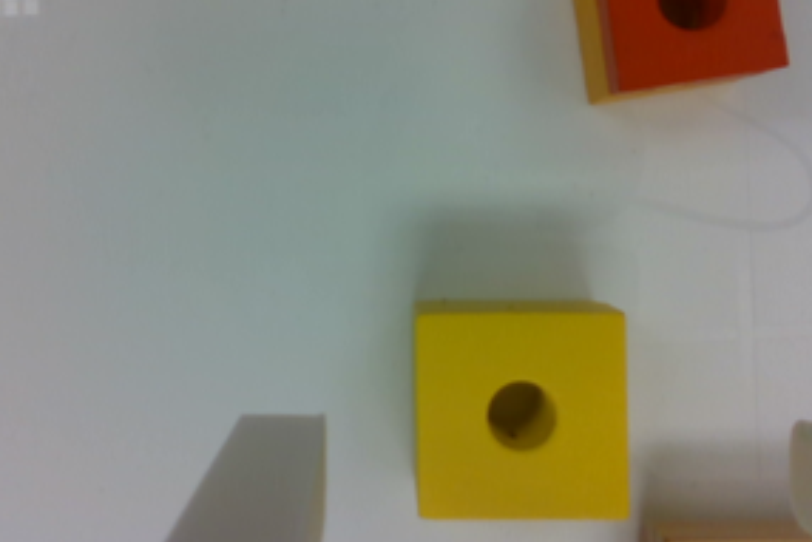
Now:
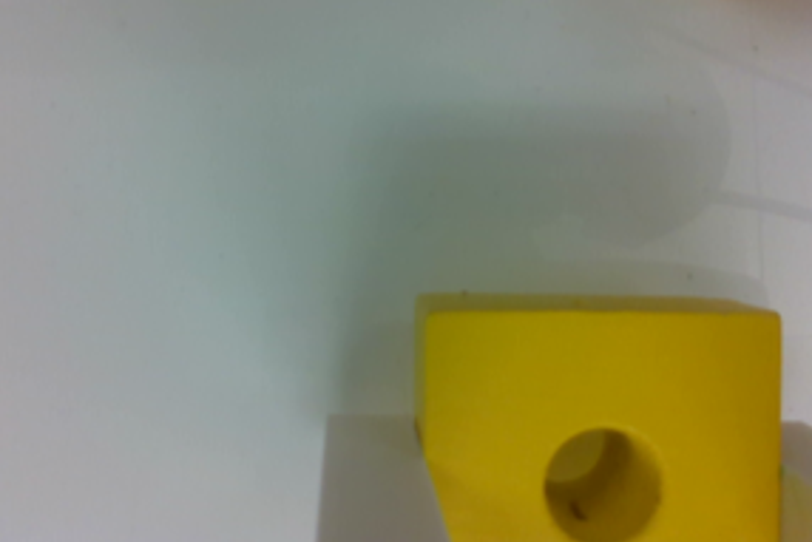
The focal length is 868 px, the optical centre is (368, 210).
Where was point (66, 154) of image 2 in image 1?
[175, 215]
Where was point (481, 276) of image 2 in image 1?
[448, 298]
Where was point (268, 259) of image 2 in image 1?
[307, 285]
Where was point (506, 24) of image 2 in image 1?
[467, 132]
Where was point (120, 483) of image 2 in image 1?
[207, 433]
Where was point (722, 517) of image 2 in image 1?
[587, 450]
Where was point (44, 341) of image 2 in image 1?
[158, 338]
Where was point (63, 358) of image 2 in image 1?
[171, 349]
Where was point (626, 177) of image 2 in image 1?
[545, 234]
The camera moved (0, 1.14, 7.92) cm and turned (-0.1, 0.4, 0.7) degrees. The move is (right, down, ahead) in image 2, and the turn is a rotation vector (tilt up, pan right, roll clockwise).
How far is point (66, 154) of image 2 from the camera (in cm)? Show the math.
Same point in image 1: (175, 215)
Lens distortion: small
Corrected for the turn = (175, 215) rotated by (0.1, -0.4, -0.7) degrees = (169, 216)
Disparity in x = 169 − 66 = 103 px
Pixels from centre = 169 − 368 = -199 px
Depth = (focal length × move right − pixels from centre × move ahead) ÷ disparity = (868 × 0 − (-199) × 7.92) ÷ 103 = (0 − (-1576.08)) ÷ 103 = 1576.08 ÷ 103 = 15.3 cm
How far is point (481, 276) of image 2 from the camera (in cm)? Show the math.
Same point in image 1: (448, 298)
Lens distortion: small
Corrected for the turn = (448, 298) rotated by (0.1, -0.4, -0.7) degrees = (443, 295)
Disparity in x = 443 − 481 = -38 px
Pixels from centre = 443 − 368 = 75 px
Depth = (focal length × move right − pixels from centre × move ahead) ÷ disparity = (868 × 0 − 75 × 7.92) ÷ (-38) = (0 − 594) ÷ (-38) = -594 ÷ (-38) = 15.6 cm
